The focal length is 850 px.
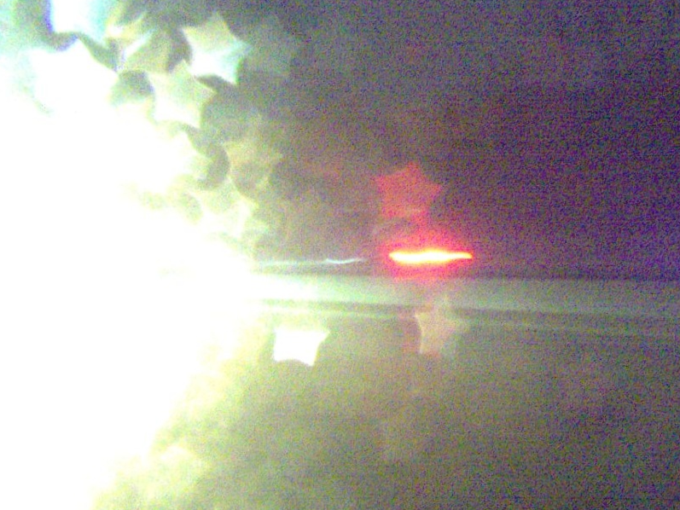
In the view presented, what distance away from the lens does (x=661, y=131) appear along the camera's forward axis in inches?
1670

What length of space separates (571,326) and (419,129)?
5678cm

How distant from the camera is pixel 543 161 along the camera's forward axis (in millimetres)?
52543

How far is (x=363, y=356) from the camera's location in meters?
12.4

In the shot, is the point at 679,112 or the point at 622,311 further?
the point at 679,112

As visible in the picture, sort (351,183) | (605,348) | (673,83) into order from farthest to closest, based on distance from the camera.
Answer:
(351,183) → (673,83) → (605,348)

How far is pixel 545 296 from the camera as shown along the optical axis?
1555 cm

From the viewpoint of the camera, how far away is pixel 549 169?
172ft

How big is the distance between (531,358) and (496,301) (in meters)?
4.92

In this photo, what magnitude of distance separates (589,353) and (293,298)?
35.6 ft

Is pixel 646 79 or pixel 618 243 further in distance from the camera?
pixel 646 79

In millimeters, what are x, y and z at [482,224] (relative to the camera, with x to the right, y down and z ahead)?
(8995, -1855, 52787)

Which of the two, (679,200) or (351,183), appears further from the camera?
(351,183)

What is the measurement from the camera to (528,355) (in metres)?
12.0

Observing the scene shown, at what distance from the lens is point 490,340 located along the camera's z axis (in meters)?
14.1

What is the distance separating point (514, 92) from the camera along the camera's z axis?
181 ft

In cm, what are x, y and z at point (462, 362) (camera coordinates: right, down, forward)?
(165, 140, 1123)

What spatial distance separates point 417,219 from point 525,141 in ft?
29.0

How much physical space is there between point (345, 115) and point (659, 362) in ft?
198

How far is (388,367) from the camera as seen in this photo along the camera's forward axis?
1115 cm

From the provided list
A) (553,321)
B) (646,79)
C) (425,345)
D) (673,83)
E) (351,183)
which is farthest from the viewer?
(351,183)

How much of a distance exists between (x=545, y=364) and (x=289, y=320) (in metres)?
9.67

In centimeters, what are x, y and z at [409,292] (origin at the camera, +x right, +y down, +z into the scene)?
(155, 79, 1841)
